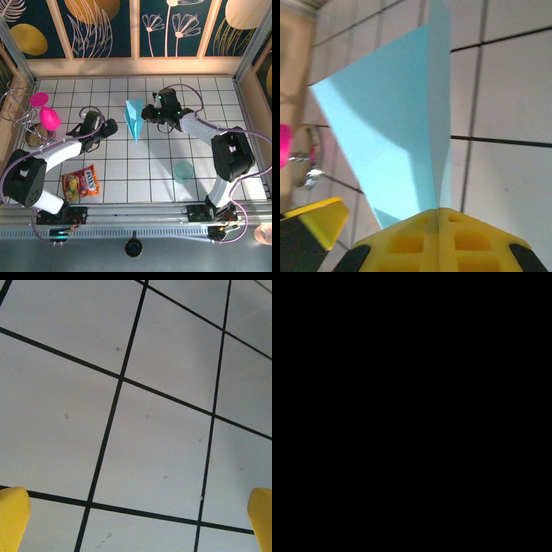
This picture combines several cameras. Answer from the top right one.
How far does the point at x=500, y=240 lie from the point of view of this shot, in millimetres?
62 mm

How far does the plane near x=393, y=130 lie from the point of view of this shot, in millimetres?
114 mm

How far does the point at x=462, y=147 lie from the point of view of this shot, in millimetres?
234 mm

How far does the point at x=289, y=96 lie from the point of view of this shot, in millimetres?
637 mm

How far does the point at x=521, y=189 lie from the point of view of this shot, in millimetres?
185 mm

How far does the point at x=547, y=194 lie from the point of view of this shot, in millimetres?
170 mm

